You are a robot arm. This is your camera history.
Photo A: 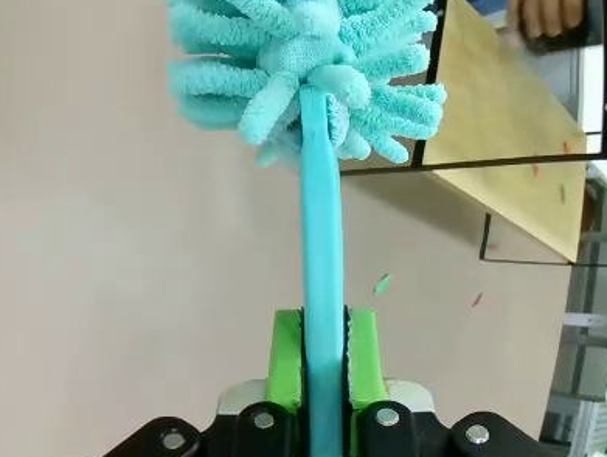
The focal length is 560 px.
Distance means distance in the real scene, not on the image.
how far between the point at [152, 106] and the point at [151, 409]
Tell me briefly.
~0.28 meters

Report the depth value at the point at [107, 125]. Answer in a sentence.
I'd say 0.47 meters.

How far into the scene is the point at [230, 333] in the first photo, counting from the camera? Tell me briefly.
Estimated at 0.56 meters.

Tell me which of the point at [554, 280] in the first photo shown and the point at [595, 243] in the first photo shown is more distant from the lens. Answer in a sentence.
The point at [595, 243] in the first photo shown is more distant.

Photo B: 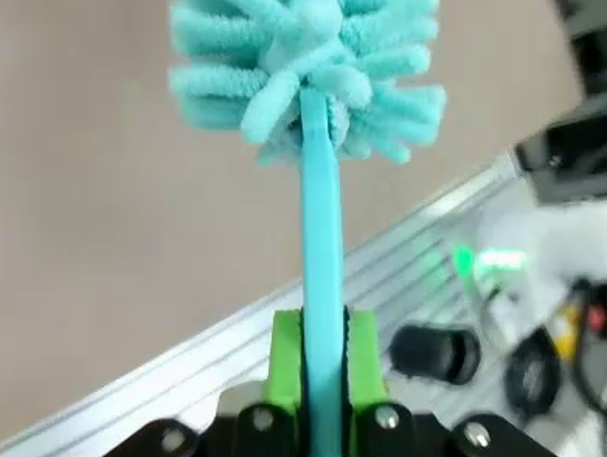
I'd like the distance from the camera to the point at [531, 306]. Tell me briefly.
Roughly 0.84 meters from the viewpoint.

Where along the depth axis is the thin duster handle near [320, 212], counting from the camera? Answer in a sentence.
Its depth is about 0.14 meters.

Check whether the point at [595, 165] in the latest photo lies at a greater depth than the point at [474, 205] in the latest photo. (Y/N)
Y.

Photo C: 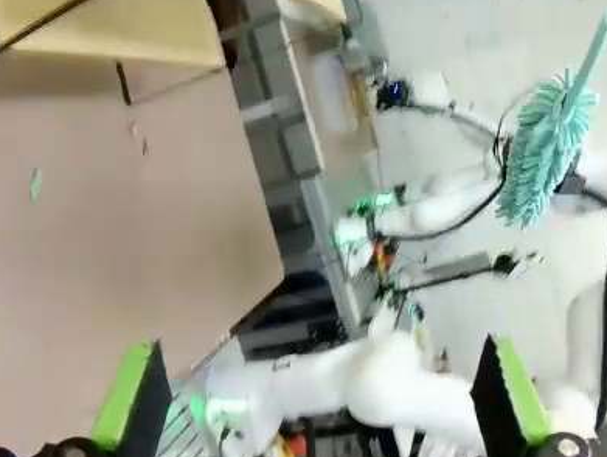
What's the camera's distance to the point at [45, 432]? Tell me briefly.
Depth: 0.51 meters.

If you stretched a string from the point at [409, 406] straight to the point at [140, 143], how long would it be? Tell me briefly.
Somewhere around 0.59 meters.

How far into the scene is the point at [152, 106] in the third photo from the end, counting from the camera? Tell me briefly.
About 0.49 meters from the camera.

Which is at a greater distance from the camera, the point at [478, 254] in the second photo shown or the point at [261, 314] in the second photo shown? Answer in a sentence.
It would be the point at [478, 254] in the second photo shown.

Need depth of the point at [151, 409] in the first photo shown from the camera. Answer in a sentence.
It's roughly 0.50 meters from the lens.

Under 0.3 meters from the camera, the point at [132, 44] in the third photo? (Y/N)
N.

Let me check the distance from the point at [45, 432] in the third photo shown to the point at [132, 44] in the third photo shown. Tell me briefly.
Just about 0.41 meters.

